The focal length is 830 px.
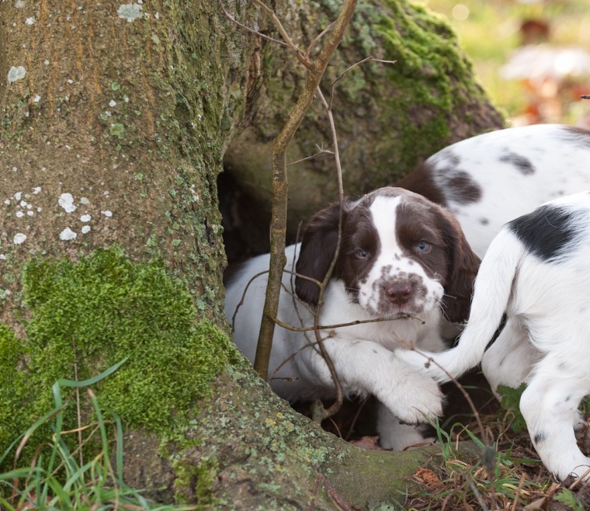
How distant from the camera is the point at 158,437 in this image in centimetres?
268

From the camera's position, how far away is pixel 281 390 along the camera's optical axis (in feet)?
13.6

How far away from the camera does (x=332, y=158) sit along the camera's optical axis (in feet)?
15.4

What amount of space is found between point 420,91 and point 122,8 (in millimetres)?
2167

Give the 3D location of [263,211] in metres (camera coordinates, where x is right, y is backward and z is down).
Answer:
(-0.18, -4.90, -0.26)

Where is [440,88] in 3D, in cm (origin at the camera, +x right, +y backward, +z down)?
(86, -486, -98)

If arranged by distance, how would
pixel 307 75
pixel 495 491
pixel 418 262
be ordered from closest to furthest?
pixel 495 491
pixel 418 262
pixel 307 75

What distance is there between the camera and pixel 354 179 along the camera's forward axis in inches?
187

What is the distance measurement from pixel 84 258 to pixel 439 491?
1.44m

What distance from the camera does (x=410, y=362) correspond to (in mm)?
3075

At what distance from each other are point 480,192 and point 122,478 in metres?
2.42

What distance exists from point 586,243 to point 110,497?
1862 mm

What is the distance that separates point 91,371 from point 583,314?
1.74 m

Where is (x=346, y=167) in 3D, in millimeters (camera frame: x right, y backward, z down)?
(293, -4701, -499)

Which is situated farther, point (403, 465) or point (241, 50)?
point (241, 50)

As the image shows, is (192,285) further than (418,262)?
No

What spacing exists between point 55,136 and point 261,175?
1770mm

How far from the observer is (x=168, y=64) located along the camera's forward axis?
3175 millimetres

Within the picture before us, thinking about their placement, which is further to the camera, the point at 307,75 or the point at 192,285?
the point at 307,75

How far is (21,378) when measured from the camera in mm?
2746

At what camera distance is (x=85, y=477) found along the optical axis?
266 cm

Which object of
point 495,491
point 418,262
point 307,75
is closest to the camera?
point 495,491

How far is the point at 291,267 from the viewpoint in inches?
163
